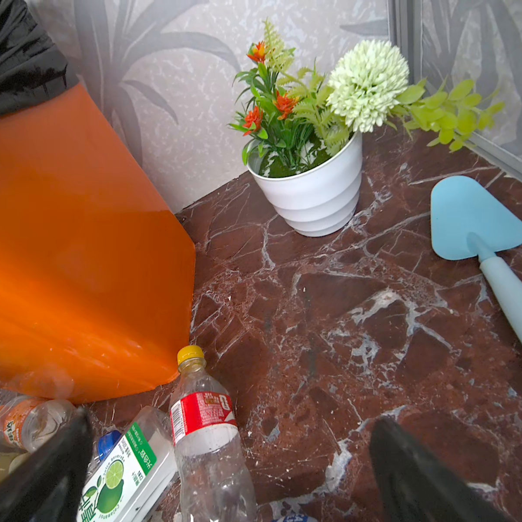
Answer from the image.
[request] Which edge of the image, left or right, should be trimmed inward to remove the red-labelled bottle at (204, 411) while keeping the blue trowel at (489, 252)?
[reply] left
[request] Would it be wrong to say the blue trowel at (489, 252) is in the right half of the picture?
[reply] no
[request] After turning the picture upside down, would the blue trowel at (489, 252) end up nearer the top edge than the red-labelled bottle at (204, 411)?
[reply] no
